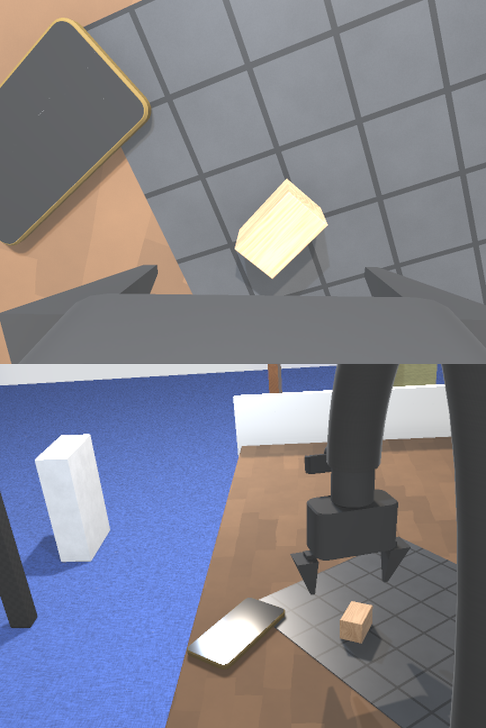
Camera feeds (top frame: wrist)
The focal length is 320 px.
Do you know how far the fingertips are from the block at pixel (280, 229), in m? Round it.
The separation between the fingertips and the block at pixel (280, 229) measures 0.04 metres.

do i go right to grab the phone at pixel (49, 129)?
no

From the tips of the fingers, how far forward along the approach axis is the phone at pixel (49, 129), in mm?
The fingertips would draw level with the phone at pixel (49, 129) after a forward move of 65 millimetres.

